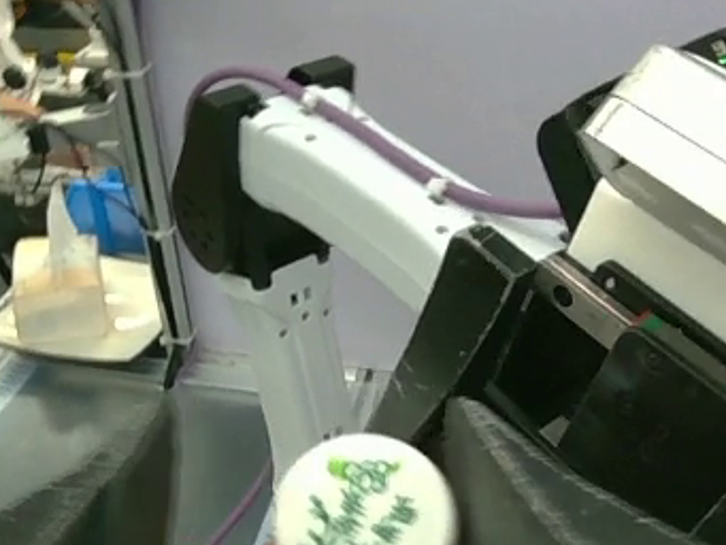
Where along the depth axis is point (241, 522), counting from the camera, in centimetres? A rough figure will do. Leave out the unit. 77
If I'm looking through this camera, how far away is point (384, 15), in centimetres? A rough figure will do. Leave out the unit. 73
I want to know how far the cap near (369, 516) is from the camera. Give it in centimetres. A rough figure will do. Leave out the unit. 13
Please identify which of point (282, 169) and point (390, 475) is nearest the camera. point (390, 475)
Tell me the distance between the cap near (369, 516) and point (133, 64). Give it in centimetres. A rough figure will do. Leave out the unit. 72
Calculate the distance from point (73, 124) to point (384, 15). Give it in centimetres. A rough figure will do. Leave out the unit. 33
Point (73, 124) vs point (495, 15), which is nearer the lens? point (495, 15)
